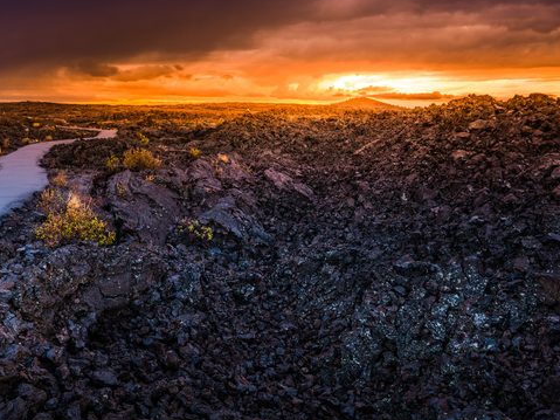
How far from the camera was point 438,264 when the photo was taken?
27.4 ft

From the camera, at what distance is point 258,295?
9.16 m

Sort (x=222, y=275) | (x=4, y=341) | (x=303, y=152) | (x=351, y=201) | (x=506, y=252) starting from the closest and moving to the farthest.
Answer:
(x=4, y=341) → (x=506, y=252) → (x=222, y=275) → (x=351, y=201) → (x=303, y=152)

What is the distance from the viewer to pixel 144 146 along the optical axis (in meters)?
25.9

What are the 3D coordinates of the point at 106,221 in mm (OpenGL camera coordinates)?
(-4139, -281, -10619)

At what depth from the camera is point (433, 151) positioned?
1432 cm

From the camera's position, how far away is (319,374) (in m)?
6.89

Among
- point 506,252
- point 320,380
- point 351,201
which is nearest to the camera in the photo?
point 320,380

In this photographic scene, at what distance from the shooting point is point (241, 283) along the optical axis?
375 inches

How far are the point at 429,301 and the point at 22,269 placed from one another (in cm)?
659

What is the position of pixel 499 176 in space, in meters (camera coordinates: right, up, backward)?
(4.69, 0.75, -11.19)

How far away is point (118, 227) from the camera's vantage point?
35.1 feet

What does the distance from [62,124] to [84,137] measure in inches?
851

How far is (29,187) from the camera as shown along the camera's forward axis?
50.7 ft

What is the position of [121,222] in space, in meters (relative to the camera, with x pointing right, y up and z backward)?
(-3.86, -0.31, -10.82)

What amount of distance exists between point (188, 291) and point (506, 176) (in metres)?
7.38

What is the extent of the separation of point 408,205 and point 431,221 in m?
1.50

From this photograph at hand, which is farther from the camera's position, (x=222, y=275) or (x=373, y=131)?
(x=373, y=131)

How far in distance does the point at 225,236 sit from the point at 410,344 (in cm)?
538

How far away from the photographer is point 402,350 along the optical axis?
713 centimetres

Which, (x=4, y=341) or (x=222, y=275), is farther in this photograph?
(x=222, y=275)

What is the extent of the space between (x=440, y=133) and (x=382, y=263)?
8.18 metres

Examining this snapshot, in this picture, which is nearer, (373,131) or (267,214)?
(267,214)
